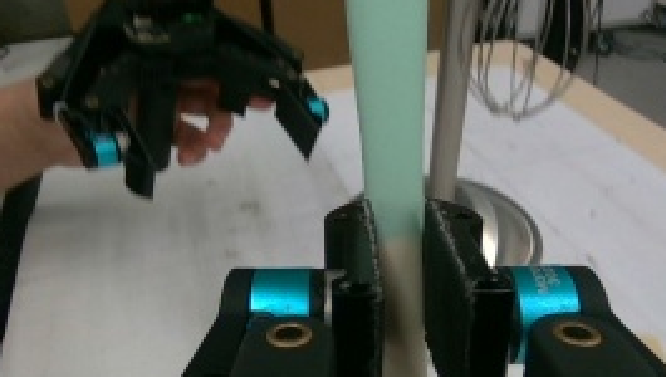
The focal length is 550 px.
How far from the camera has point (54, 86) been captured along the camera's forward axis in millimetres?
256

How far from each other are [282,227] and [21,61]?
2.252 meters

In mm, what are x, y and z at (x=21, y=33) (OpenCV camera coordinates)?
(-1424, -703, 2561)

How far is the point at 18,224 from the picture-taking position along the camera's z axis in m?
0.421

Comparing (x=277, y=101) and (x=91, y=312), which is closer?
(x=277, y=101)

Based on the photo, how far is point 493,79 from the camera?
2.033 ft

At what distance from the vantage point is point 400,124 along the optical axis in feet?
0.308

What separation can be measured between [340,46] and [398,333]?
6.810ft

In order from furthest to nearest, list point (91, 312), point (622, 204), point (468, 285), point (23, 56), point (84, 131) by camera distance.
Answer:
point (23, 56) > point (622, 204) > point (91, 312) > point (84, 131) > point (468, 285)

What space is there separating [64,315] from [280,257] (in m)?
0.144

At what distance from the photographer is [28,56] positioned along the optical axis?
228.7 cm

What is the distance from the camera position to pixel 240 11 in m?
1.972

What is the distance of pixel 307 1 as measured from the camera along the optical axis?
77.75 inches

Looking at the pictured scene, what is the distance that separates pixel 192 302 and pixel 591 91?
504 mm

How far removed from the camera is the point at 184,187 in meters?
0.465

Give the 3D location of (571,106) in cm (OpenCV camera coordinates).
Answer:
(25.1, -8.5, 57.6)

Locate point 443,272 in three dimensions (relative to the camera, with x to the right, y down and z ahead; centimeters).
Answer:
(1.7, 1.3, 8.5)

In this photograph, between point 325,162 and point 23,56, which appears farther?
point 23,56

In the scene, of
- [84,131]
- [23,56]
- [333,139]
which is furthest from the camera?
[23,56]

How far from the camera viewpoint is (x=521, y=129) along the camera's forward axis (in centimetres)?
52.2

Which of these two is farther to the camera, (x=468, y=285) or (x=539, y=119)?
(x=539, y=119)

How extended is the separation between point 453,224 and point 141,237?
1.182ft

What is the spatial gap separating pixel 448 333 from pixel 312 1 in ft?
6.614
